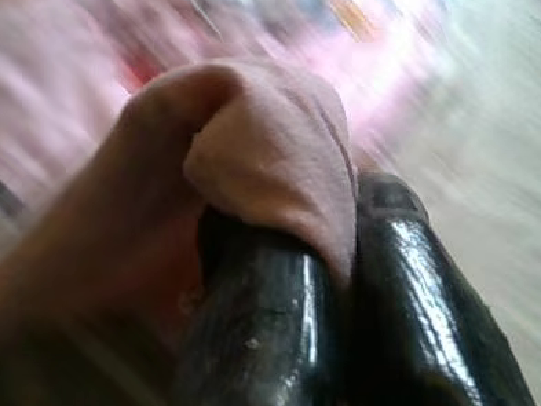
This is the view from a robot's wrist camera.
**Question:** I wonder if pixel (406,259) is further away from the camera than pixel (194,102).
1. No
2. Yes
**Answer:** 1

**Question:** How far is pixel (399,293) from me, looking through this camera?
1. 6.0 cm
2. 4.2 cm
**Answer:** 1

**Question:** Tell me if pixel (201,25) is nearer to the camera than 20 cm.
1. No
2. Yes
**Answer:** 1

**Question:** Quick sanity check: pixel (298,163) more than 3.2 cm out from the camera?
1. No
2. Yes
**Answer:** 2

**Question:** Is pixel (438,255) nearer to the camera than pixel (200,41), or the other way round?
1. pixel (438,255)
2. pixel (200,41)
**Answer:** 1

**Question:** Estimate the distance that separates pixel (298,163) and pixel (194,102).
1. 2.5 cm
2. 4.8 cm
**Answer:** 1

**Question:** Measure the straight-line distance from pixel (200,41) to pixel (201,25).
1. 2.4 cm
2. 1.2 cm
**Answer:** 1

